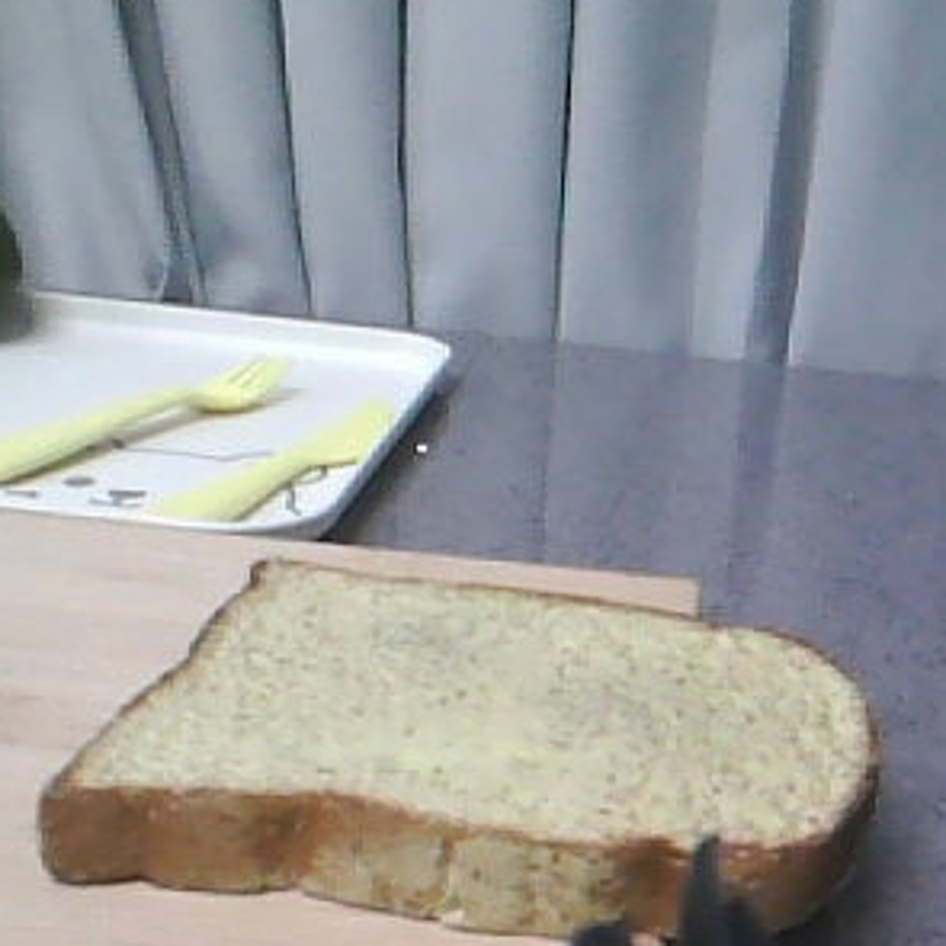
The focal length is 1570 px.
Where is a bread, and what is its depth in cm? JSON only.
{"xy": [492, 758], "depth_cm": 29.0}
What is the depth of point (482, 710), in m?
0.31
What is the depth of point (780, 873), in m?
0.27
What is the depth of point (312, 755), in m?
0.28
